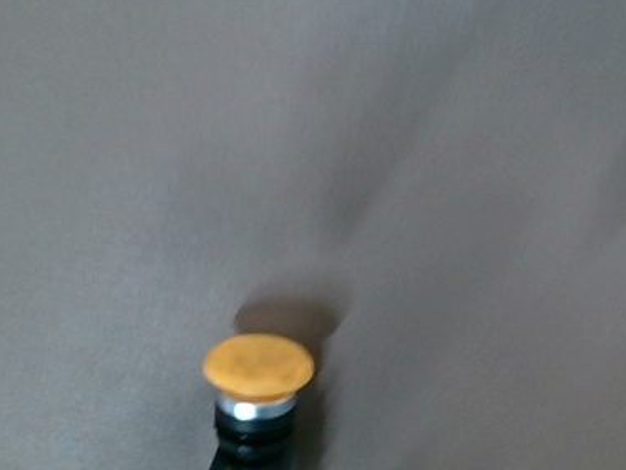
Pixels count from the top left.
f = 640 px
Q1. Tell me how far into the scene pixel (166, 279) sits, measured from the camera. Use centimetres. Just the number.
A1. 24.6

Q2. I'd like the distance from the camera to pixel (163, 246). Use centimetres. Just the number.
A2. 24.2

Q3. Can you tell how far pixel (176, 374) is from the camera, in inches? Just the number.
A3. 10.1

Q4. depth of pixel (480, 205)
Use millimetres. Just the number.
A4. 225

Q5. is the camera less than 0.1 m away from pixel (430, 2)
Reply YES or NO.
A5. NO

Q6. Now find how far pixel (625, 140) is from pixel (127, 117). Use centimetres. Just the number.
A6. 17.2

